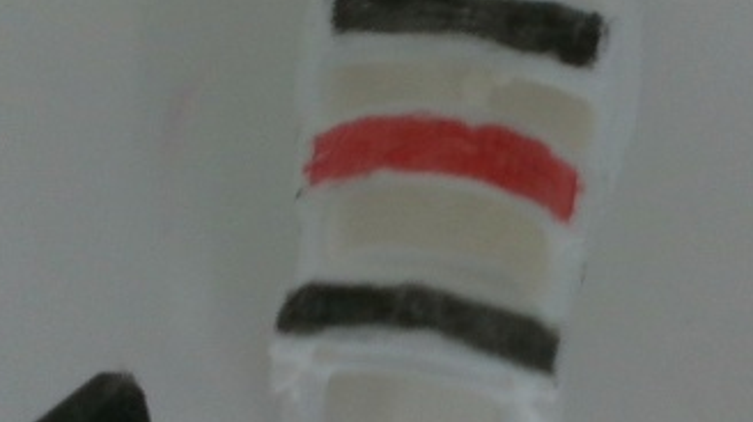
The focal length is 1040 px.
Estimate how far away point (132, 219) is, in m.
0.20
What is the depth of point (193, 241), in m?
0.19
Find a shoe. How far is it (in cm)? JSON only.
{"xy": [451, 180], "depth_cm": 14.8}
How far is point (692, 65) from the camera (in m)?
0.18
